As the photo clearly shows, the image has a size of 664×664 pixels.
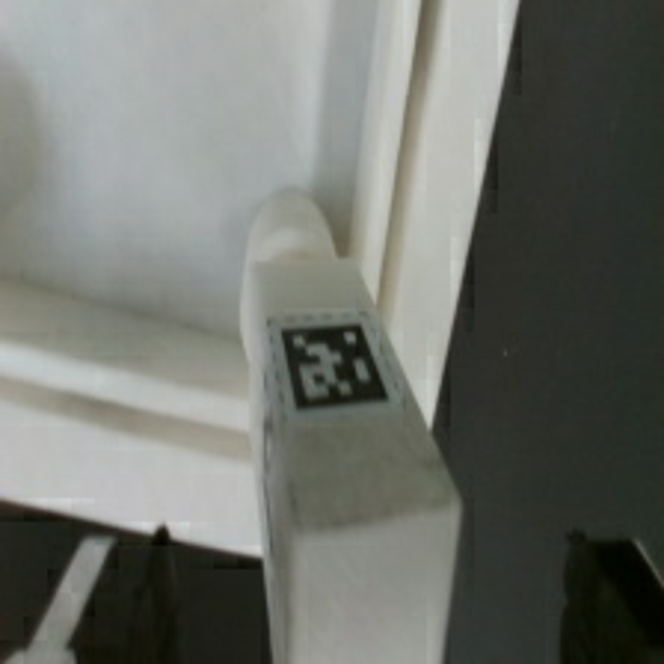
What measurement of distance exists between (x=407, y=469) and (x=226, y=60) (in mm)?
104

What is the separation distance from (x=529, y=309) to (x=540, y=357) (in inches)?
0.56

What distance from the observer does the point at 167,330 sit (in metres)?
0.170

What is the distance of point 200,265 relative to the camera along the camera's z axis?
0.170m

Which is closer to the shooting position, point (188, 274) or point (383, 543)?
point (383, 543)

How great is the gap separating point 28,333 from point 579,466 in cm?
21.8

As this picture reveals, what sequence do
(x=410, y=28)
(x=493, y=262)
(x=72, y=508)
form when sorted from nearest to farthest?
(x=410, y=28) → (x=72, y=508) → (x=493, y=262)

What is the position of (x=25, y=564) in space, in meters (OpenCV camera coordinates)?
(-0.126, 0.054, 0.189)

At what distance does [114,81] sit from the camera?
0.501ft

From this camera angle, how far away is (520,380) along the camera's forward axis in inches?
7.73

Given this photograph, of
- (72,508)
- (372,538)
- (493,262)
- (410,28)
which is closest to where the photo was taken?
(372,538)

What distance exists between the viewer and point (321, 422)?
97mm

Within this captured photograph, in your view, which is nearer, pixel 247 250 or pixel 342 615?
pixel 342 615

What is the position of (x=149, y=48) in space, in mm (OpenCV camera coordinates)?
(-60, -50, 152)

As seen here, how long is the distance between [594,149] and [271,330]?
0.135 metres

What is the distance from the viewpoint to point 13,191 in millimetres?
157

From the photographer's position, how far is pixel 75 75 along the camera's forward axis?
0.151 m

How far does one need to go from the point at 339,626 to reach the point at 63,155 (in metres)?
0.131

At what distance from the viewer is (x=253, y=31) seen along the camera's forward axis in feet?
0.506

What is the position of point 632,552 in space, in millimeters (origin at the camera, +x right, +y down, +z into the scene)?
(51, 22, 80)

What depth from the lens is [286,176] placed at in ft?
0.545

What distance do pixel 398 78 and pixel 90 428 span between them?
0.114m
